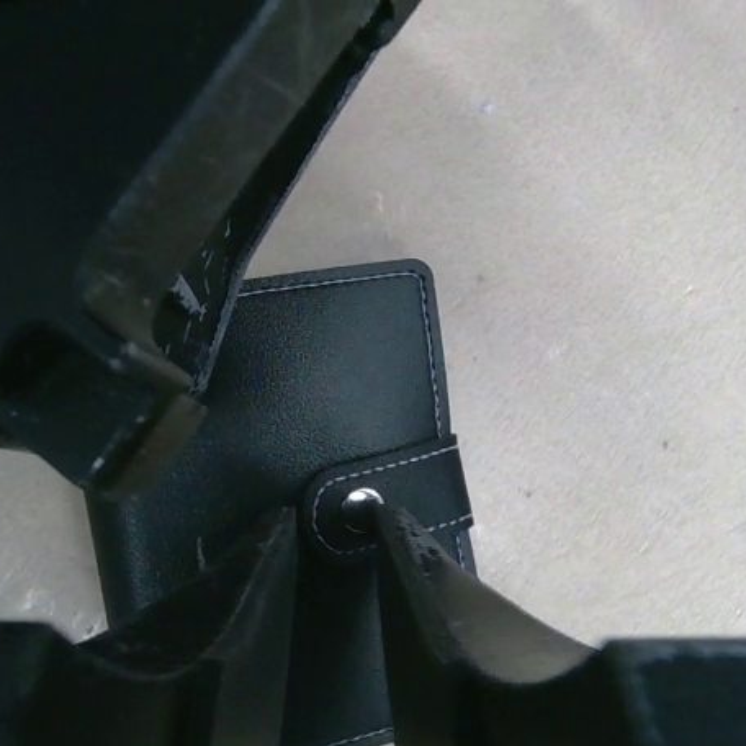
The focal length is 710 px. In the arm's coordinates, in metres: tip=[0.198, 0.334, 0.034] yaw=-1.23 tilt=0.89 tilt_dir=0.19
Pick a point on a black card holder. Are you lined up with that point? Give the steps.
Black card holder: pixel (324, 396)
Spot straight below the gripper: (331, 528)
Gap right in the image ≈ -0.002 m
Gap up in the image ≈ 0.027 m
Image right, in the arm's axes = (cos(yaw), sin(yaw)) = (cos(-1.23), sin(-1.23)) = (0.334, -0.942)
Image up, in the arm's axes = (-sin(yaw), cos(yaw)) = (0.942, 0.334)
Move = gap right × image right + gap up × image up = -0.002 × (0.334, -0.942) + 0.027 × (0.942, 0.334) = (0.025, 0.011) m
Goal = tip + move = (0.198, 0.334) + (0.025, 0.011) = (0.223, 0.345) m
Distance to move = √(0.025² + 0.011²) = 0.027 m
Lined up (within 0.02 m)? 0.027 ≥ 0.02, so no
